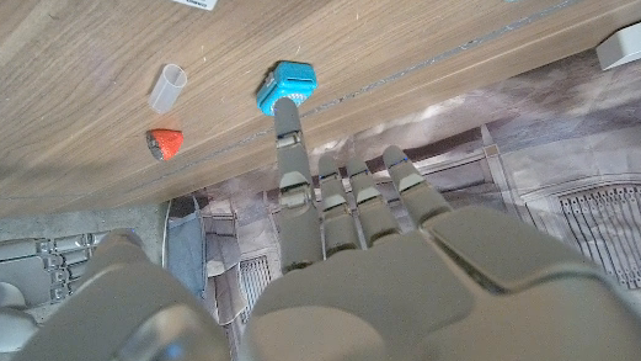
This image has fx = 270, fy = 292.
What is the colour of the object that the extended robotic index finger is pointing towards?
The object is bright blue.

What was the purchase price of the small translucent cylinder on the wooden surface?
The price of the cylinder cannot be determined from the photo.

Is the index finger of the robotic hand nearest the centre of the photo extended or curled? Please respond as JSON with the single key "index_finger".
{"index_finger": "extended"}

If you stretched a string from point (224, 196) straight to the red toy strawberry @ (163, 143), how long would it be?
0.558 m

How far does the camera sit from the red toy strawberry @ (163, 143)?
0.397 m

